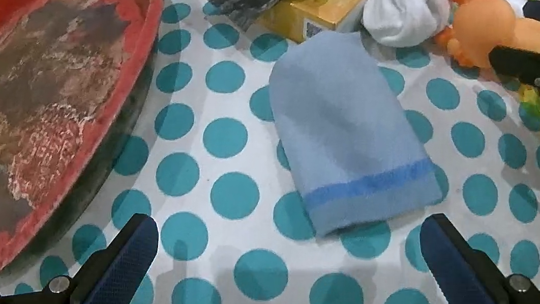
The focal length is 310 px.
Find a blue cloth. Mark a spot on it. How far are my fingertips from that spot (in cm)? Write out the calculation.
Where the fingertips would meet: at (288, 208), depth ≈ 13.1 cm
Blue cloth: at (359, 163), depth ≈ 12.8 cm
Ahead = object depth - fingertip depth = 12.8 - 13.1 = -0.3 cm
Right of the fingertips ≈ 3.0 cm
Down from the fingertips ≈ -1.9 cm
Total distance = √(ahead² + right² + down²) = √((-0.3)² + 3.0² + (-1.9)²) = 3.6 cm
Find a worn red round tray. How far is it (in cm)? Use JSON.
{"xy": [31, 101], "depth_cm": 18.0}
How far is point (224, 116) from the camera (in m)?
0.173
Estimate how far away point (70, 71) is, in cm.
19.2
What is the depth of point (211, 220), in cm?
14.4
